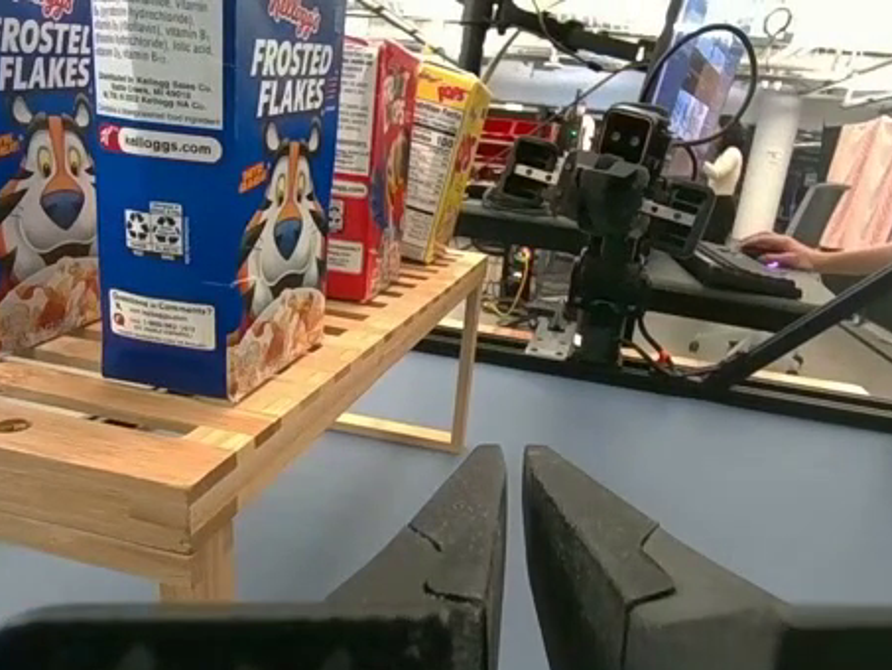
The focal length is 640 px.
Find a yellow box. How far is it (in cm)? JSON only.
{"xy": [453, 95], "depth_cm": 39.1}
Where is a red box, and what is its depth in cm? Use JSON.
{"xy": [379, 66], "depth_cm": 28.1}
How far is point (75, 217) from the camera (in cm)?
21.7
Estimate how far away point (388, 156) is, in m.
0.316
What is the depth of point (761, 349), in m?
0.710
